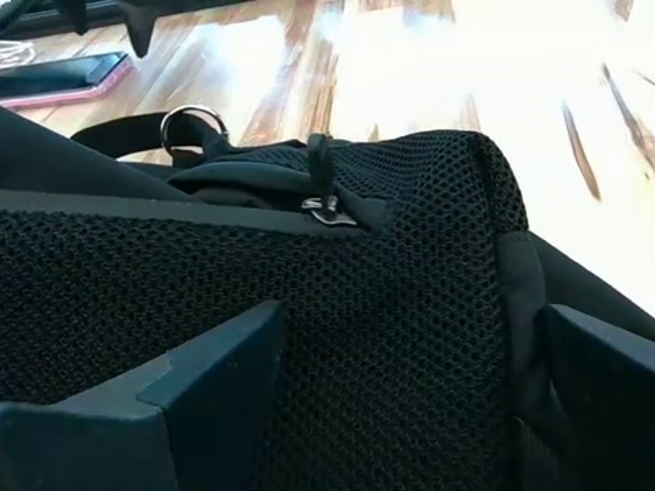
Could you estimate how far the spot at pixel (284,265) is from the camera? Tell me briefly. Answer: Around 109mm.
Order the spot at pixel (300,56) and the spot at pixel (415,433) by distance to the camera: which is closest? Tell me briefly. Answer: Closer: the spot at pixel (415,433)
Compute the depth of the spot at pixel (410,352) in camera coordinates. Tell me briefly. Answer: Roughly 104mm from the viewpoint.
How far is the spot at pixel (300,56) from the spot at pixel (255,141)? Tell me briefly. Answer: 138mm or so.
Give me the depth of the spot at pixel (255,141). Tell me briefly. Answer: Roughly 322mm from the viewpoint.
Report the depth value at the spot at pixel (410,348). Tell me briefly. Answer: Depth: 104mm.
